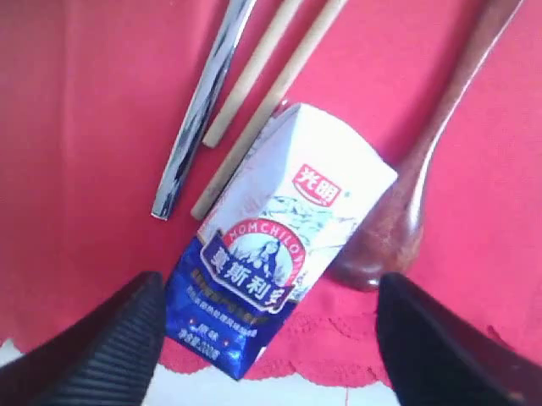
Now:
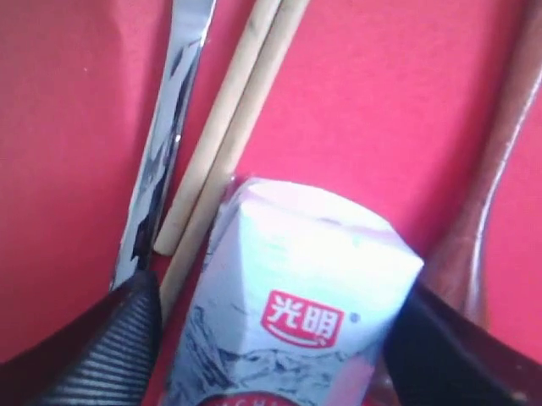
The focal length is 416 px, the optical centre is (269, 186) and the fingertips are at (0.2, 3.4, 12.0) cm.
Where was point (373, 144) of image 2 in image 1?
[364, 89]
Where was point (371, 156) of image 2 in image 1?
[361, 98]
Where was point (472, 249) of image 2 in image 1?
[420, 168]
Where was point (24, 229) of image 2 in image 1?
[108, 116]
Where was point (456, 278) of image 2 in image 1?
[405, 188]
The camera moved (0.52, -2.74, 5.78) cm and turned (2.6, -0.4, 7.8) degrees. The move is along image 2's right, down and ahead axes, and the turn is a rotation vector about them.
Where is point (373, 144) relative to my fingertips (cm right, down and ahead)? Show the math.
Match in image 1: (364, 89)
Lens distortion: small
With the camera's turn undone = (364, 89) rotated by (-2.6, 0.4, -7.8) degrees = (353, 96)
Shift in y = 96 − 144 = -48 px
Pixels from centre = 96 − 186 = -90 px
Depth = (focal length × move down − pixels from centre × move ahead) ÷ shift = (416 × (-2.74) − (-90) × 5.78) ÷ (-48) = (-1139.84 − (-520.2)) ÷ (-48) = -619.64 ÷ (-48) = 12.9 cm
Right of the camera = (x − centre x) × depth ÷ focal length = (373 − 269) × 12.9 ÷ 416 = 3.2 cm
Down from the camera = (y − centre y) × depth ÷ focal length = (144 − 186) × 12.9 ÷ 416 = -1.3 cm
Offset = (right, down, depth) − fingertips = (3.2, -1.3, 12.9) − (0.2, 3.4, 12.0) = (3.0, -4.7, 0.9) cm
Would closing now pinch that exact spot? no
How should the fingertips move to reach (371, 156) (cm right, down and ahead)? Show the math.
Match in image 1: (361, 98)
Lens distortion: small
With the camera's turn undone = (361, 98) rotated by (-2.6, 0.4, -7.8) degrees = (352, 106)
Shift in y = 106 − 156 = -50 px
Pixels from centre = 106 − 186 = -80 px
Depth = (focal length × move down − pixels from centre × move ahead) ÷ shift = (416 × (-2.74) − (-80) × 5.78) ÷ (-50) = (-1139.84 − (-462.4)) ÷ (-50) = -677.44 ÷ (-50) = 13.5 cm
Right of the camera = (x − centre x) × depth ÷ focal length = (371 − 269) × 13.5 ÷ 416 = 3.3 cm
Down from the camera = (y − centre y) × depth ÷ focal length = (156 − 186) × 13.5 ÷ 416 = -1.0 cm
Offset = (right, down, depth) − fingertips = (3.3, -1.0, 13.5) − (0.2, 3.4, 12.0) = (3.1, -4.4, 1.5) cm
Would closing now pinch that exact spot? no
